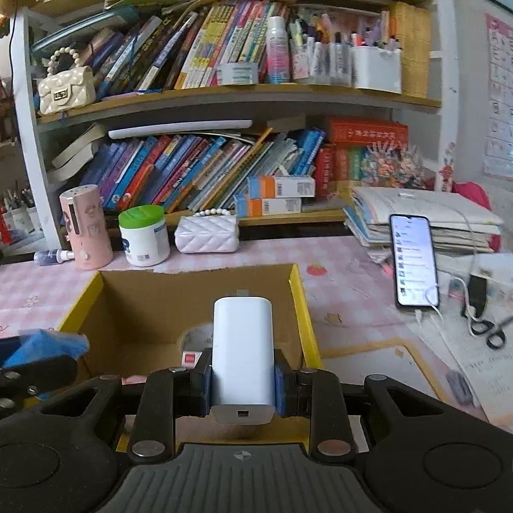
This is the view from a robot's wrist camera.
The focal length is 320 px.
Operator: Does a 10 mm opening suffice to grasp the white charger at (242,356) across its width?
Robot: no
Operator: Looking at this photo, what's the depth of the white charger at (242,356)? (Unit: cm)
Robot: 11.4 cm
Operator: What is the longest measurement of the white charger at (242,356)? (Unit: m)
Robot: 0.052 m
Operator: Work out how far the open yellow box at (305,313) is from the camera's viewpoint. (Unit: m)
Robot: 0.274 m
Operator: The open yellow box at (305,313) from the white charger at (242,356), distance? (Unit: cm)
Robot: 17.0 cm
